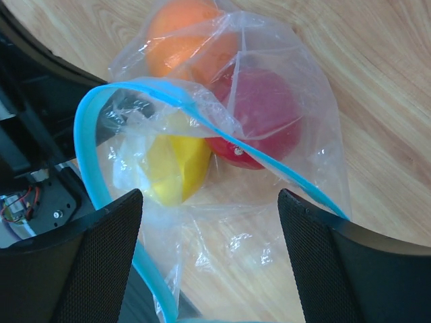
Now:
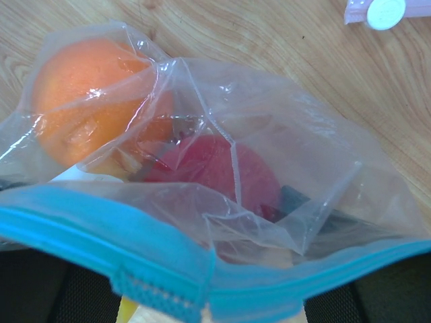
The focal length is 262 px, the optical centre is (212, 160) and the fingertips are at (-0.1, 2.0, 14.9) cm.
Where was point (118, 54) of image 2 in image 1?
[203, 6]
